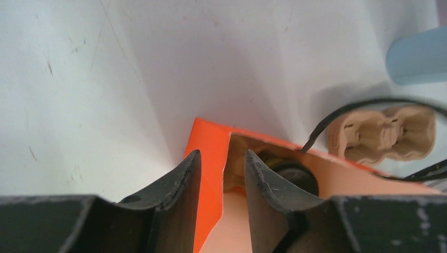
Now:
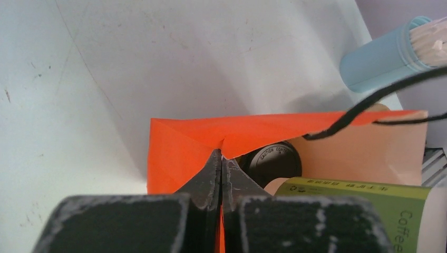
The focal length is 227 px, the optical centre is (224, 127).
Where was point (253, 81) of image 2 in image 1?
[284, 66]
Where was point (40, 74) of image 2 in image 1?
[77, 48]
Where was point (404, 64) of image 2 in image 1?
out of view
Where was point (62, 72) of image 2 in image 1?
[96, 47]
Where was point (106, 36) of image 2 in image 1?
[137, 9]
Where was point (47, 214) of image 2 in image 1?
[86, 176]
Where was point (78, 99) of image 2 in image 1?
[111, 75]
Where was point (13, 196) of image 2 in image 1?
[60, 158]
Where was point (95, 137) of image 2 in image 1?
[125, 113]
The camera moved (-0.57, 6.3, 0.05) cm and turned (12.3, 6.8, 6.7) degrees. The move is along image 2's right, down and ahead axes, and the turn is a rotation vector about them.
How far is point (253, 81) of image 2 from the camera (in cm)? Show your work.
Same point in image 1: (284, 66)
Lens distortion: small
With the camera's turn undone = (284, 66) rotated by (-12.3, -6.8, -6.7) degrees = (250, 112)
Shift in y = 112 - 81 = 31 px
Pixels from centre = 112 - 127 = -15 px
Depth = (focal length * move down - pixels from centre * move ahead) / shift = (227 * 6.3 - (-15) * 0.05) / 31 = (1430.1 - (-0.75)) / 31 = 1430.85 / 31 = 46.2 cm
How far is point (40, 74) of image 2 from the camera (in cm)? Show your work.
Same point in image 1: (77, 48)
Lens distortion: small
With the camera's turn undone = (77, 48) rotated by (-12.3, -6.8, -6.7) degrees = (37, 115)
Shift in y = 115 - 74 = 41 px
Pixels from centre = 115 - 127 = -12 px
Depth = (focal length * move down - pixels from centre * move ahead) / shift = (227 * 6.3 - (-12) * 0.05) / 41 = (1430.1 - (-0.6)) / 41 = 1430.7 / 41 = 34.9 cm
